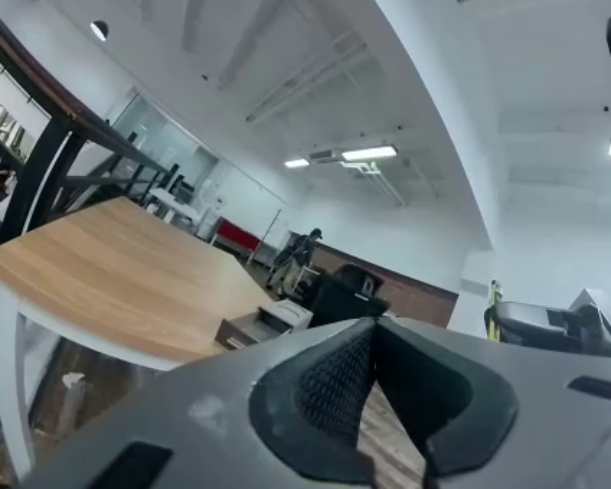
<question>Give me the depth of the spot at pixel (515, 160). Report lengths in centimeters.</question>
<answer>Around 187.5 cm.</answer>
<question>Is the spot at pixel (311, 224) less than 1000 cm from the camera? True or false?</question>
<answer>true</answer>
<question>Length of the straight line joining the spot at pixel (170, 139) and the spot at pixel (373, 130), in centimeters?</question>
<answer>It comes to 575.2 cm.</answer>
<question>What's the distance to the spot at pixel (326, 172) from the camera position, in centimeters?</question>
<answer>Roughly 547.8 cm.</answer>
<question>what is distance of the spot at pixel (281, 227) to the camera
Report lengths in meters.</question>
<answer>6.516 m from the camera.</answer>
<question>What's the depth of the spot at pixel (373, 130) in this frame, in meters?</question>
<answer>3.376 m or so.</answer>
